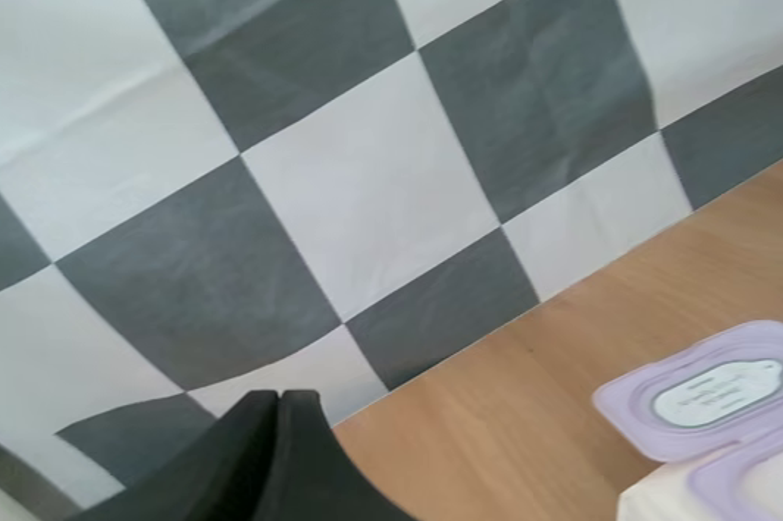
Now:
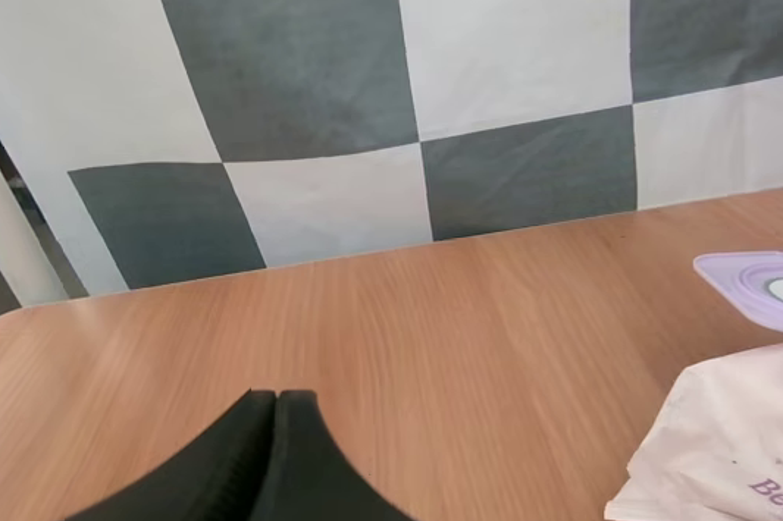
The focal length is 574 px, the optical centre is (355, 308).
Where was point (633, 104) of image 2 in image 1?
[502, 225]
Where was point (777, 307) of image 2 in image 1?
[659, 433]
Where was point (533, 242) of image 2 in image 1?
[470, 366]
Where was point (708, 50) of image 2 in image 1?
[540, 165]
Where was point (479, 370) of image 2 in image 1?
out of view
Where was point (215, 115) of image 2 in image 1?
[164, 367]
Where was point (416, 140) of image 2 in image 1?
[340, 323]
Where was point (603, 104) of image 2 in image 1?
[477, 235]
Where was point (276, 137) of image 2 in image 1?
[223, 364]
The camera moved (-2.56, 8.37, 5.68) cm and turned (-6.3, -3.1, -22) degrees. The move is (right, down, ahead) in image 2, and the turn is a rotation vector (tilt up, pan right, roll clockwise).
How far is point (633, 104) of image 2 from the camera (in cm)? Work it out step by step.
Same point in image 1: (502, 225)
Lens distortion: small
With the camera's turn undone = (502, 225) rotated by (6.3, 3.1, 22) degrees = (571, 229)
Shift in y = 229 - 104 = 125 px
Pixels from centre = 229 - 308 = -79 px
Depth = (focal length * move down - pixels from centre * move ahead) / shift = (574 * 8.37 - (-79) * 5.68) / 125 = (4804.38 - (-448.72)) / 125 = 5253.1 / 125 = 42.0 cm
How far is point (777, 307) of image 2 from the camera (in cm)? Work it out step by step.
Same point in image 1: (659, 433)
Lens distortion: small
With the camera's turn undone = (659, 433) rotated by (6.3, 3.1, 22) degrees = (632, 482)
Shift in y = 482 - 307 = 175 px
Pixels from centre = 482 - 308 = 174 px
Depth = (focal length * move down - pixels from centre * move ahead) / shift = (574 * 8.37 - 174 * 5.68) / 175 = (4804.38 - 988.32) / 175 = 3816.06 / 175 = 21.8 cm
